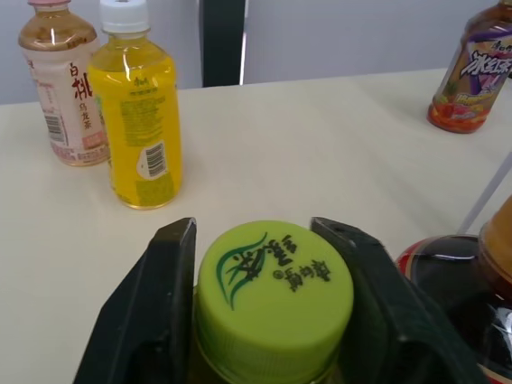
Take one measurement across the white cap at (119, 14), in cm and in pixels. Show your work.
Physical size ≈ 3.0 cm
Opposite edges: (100, 14), (148, 14)
Size in pixels = 148 - 100 = 48 px
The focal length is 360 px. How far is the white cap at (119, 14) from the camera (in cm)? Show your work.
Distance from the camera = focal length × physical size / size in pixels = 360 × 3.0 / 48 = 22.5 cm
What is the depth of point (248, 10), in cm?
69.4
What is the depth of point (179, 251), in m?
0.07
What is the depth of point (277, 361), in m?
0.06
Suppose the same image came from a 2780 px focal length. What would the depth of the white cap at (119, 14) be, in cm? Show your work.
Distance from the camera = focal length × physical size / size in pixels = 2780 × 3.0 / 48 = 173.8 cm
